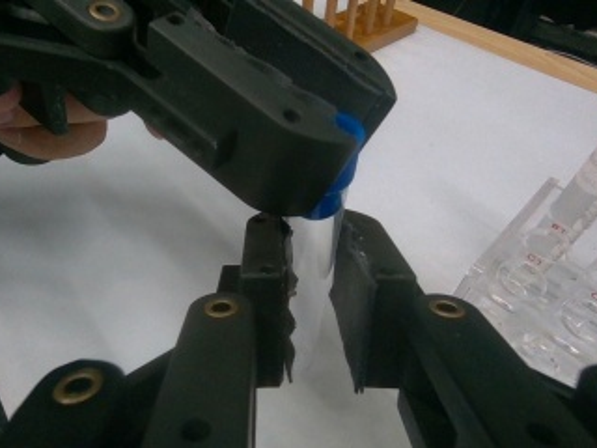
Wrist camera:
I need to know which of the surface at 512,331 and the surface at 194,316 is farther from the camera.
The surface at 512,331.
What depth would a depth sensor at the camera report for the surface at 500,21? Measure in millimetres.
1495 millimetres.
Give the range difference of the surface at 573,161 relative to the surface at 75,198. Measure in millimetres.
51 millimetres.
